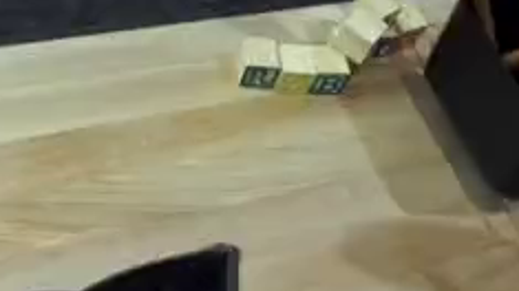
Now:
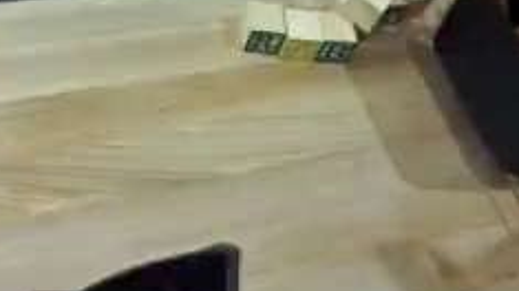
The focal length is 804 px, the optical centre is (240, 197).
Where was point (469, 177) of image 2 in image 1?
[464, 203]
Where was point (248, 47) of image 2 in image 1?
[244, 82]
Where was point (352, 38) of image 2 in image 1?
[345, 70]
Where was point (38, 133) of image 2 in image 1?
[41, 171]
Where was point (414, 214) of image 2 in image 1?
[411, 240]
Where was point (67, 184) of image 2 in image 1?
[69, 219]
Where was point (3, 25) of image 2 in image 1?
[6, 68]
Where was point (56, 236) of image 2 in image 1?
[59, 271]
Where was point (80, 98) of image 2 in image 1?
[81, 136]
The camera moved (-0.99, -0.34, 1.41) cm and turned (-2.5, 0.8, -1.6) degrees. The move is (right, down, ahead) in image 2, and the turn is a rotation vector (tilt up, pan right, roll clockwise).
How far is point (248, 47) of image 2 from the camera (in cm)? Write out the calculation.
Match in image 1: (244, 82)
Lens distortion: small
Without the rotation = (244, 82) rotated by (2.5, -0.8, 1.6) degrees = (236, 46)
Shift in x = 236 − 248 = -12 px
Pixels from centre = 236 − 240 = -4 px
Depth = (focal length × move right − pixels from centre × move ahead) ÷ shift = (804 × (-0.99) − (-4) × 1.41) ÷ (-12) = (-795.96 − (-5.64)) ÷ (-12) = -790.32 ÷ (-12) = 65.9 cm
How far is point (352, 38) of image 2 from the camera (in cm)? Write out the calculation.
Match in image 1: (345, 70)
Lens distortion: small
Without the rotation = (345, 70) rotated by (2.5, -0.8, 1.6) degrees = (338, 37)
Shift in x = 338 − 352 = -14 px
Pixels from centre = 338 − 240 = 98 px
Depth = (focal length × move right − pixels from centre × move ahead) ÷ shift = (804 × (-0.99) − 98 × 1.41) ÷ (-14) = (-795.96 − 138.18) ÷ (-14) = -934.14 ÷ (-14) = 66.7 cm
